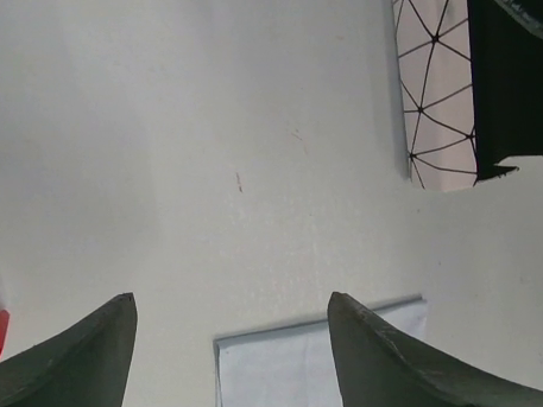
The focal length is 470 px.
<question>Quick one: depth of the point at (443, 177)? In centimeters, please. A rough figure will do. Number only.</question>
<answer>25</answer>
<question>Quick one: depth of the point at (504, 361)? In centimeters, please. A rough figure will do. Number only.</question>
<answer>34</answer>
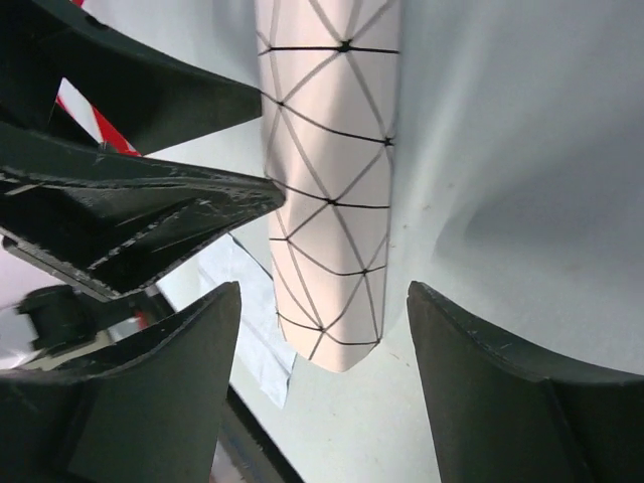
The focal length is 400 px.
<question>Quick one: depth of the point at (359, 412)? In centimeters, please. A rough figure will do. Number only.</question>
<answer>25</answer>
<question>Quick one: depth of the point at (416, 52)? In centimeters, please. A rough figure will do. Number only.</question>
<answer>14</answer>
